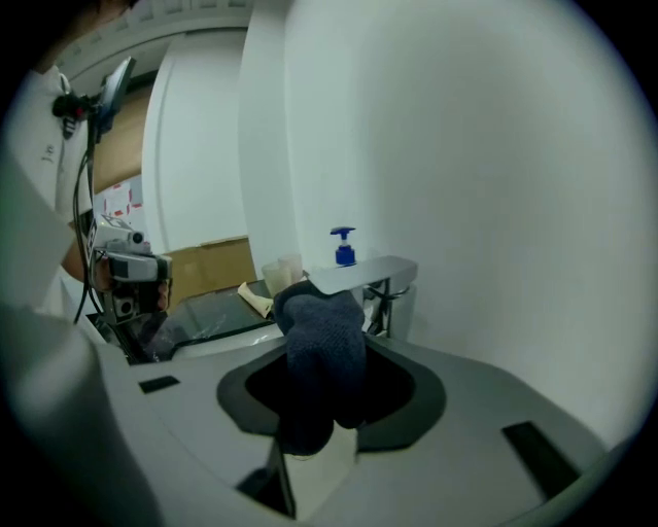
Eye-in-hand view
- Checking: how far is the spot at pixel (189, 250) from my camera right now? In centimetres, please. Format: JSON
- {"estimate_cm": 70.6}
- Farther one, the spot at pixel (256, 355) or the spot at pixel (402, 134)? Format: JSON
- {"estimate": "spot at pixel (402, 134)"}
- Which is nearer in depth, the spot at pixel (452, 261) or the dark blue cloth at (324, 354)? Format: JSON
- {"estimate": "dark blue cloth at (324, 354)"}
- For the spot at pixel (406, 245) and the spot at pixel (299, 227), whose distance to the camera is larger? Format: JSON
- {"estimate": "spot at pixel (299, 227)"}
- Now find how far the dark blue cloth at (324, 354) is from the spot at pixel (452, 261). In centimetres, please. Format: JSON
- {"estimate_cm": 16.0}
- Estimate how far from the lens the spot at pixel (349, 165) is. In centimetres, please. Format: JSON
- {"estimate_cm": 26.0}
